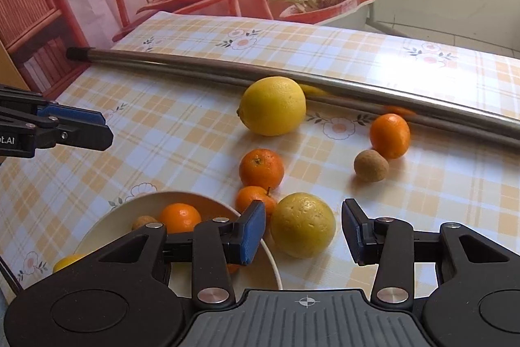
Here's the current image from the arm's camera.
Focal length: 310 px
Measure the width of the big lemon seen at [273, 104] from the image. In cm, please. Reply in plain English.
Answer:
Roughly 6.2 centimetres.
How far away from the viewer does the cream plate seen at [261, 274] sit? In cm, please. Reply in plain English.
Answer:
Close to 19.3 centimetres.
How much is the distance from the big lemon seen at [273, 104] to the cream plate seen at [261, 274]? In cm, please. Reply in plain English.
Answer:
Around 14.5 centimetres, point to point.
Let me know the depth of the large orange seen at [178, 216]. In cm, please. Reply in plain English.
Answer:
Roughly 21.2 centimetres from the viewpoint.
